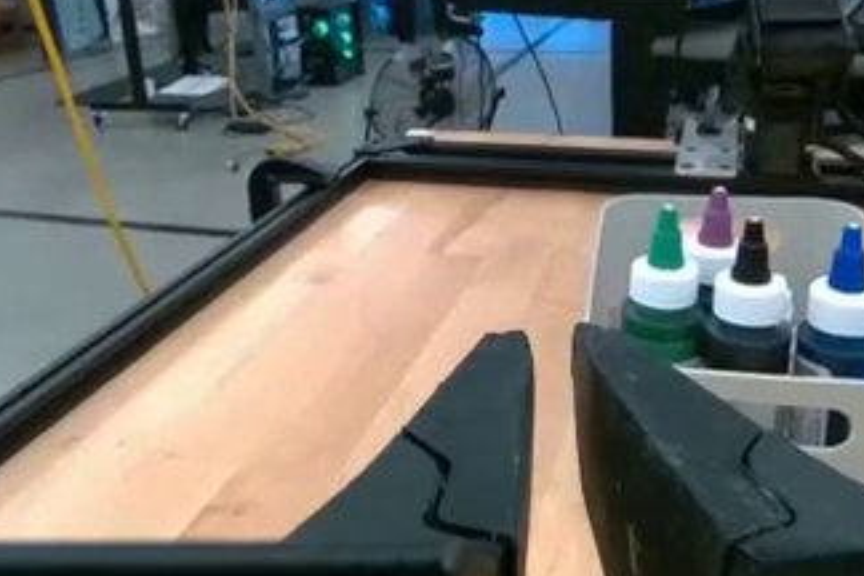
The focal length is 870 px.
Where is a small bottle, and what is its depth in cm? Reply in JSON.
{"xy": [660, 310], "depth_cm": 34.8}
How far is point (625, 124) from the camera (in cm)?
120.4
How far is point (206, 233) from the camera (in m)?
3.05
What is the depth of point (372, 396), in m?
0.47
